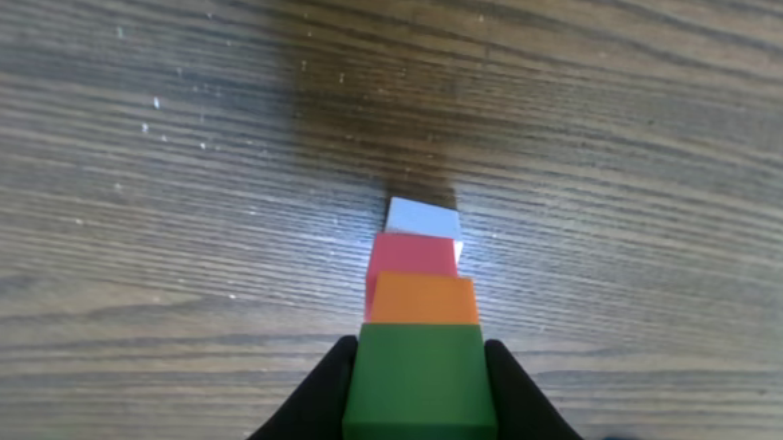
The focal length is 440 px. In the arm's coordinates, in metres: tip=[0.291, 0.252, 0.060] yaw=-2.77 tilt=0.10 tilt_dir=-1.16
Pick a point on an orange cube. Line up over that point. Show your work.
Orange cube: at (423, 299)
Where the gripper would land: (421, 281)
Error right in the picture ~ 0.001 m
Error up in the picture ~ 0.010 m, after correcting for the viewing angle (in raw pixels, the point is below the landing spot)
Picture right, in the arm's axes = (cos(yaw), sin(yaw)) = (cos(-2.77), sin(-2.77)) = (-0.932, -0.363)
Picture up, in the arm's axes = (-sin(yaw), cos(yaw)) = (0.363, -0.932)
Move = error right * picture right + error up * picture up = 0.001 * (-0.932, -0.363) + 0.010 * (0.363, -0.932) = (0.003, -0.010) m
Target = tip + move = (0.291, 0.252) + (0.003, -0.010) = (0.294, 0.242) m
Distance to move = sqrt(0.003**2 + (-0.010)**2) = 0.010 m
Lined up already (within 0.02 m)? 0.010 < 0.02, so yes
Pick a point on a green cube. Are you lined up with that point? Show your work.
Green cube: at (420, 382)
Where the gripper would land: (421, 281)
Error right in the picture ~ 0.000 m
Error up in the picture ~ 0.012 m, after correcting for the viewing angle (in raw pixels, the point is below the landing spot)
Picture right, in the arm's axes = (cos(yaw), sin(yaw)) = (cos(-2.77), sin(-2.77)) = (-0.932, -0.363)
Picture up, in the arm's axes = (-sin(yaw), cos(yaw)) = (0.363, -0.932)
Move = error right * picture right + error up * picture up = 0.000 * (-0.932, -0.363) + 0.012 * (0.363, -0.932) = (0.004, -0.011) m
Target = tip + move = (0.291, 0.252) + (0.004, -0.011) = (0.295, 0.241) m
Distance to move = sqrt(0.004**2 + (-0.011)**2) = 0.012 m
Lined up (within 0.02 m)? 0.012 < 0.02, so yes
